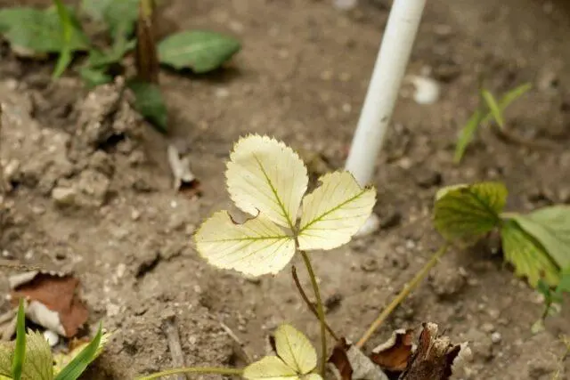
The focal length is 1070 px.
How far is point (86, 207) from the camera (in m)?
0.507
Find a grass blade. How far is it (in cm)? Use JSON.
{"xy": [493, 108], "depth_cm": 53.8}
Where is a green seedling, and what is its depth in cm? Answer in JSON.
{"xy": [487, 116], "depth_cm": 54.8}
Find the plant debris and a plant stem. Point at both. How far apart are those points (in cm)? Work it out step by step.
Plant debris: at (51, 300), depth ≈ 46.8 cm
Plant stem: at (403, 295), depth ≈ 48.6 cm
Difference across the image ≈ 15.5 cm
Depth difference = 48.6 − 46.8 = 1.8 cm
Distance = √(difference across the image² + depth difference²) = √(15.5² + 1.8²) = 15.6 cm
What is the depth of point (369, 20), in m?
0.656
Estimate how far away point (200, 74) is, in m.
0.593
